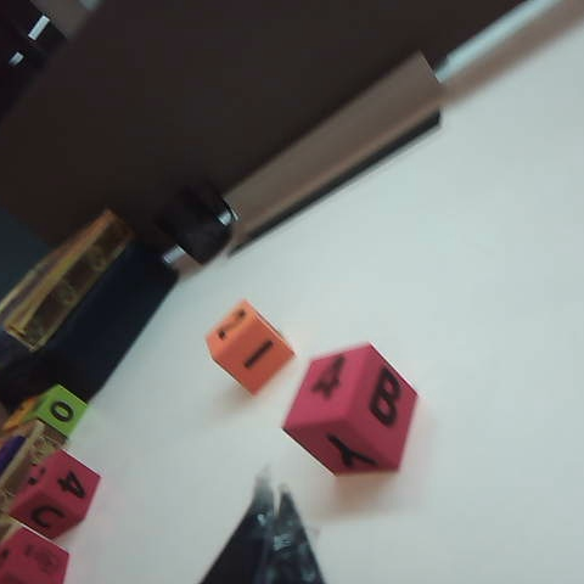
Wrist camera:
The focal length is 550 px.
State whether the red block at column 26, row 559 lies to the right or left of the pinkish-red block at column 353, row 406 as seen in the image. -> Left.
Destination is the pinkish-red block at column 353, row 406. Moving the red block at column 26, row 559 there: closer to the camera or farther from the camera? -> Closer.
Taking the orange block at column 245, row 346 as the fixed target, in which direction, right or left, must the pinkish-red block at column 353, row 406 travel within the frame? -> Left.
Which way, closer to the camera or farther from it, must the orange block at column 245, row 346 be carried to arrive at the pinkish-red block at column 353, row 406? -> Closer.
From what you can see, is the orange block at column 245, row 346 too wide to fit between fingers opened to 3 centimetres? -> Yes.
